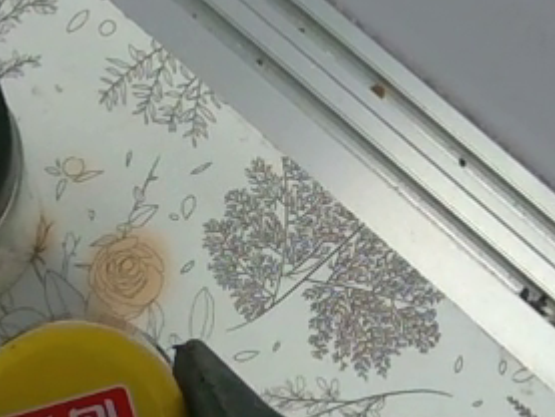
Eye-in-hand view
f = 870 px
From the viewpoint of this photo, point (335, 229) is 327 mm away.
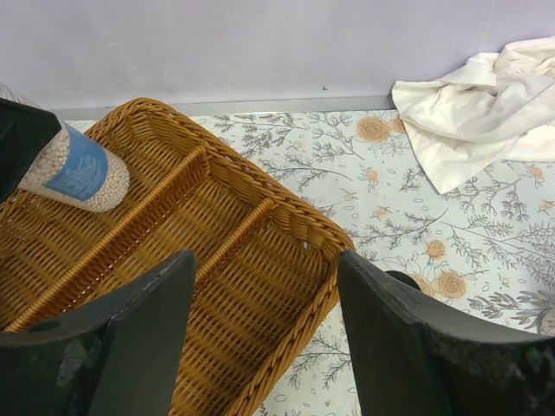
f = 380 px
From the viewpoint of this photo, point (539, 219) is 419 mm away.
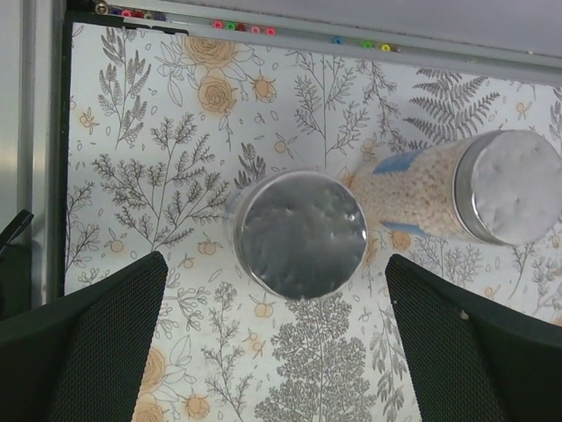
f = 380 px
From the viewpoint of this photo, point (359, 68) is 321 mm away.
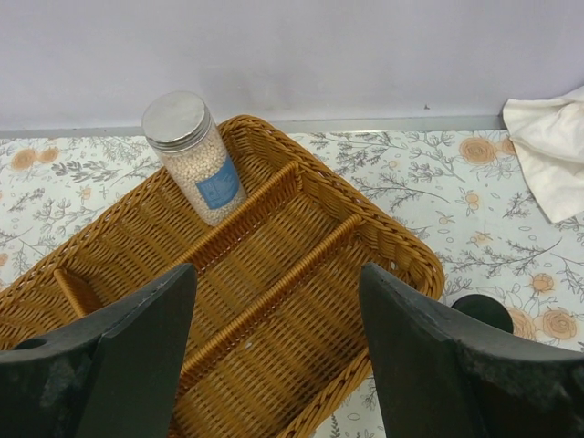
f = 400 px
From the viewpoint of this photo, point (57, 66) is 487 mm away.
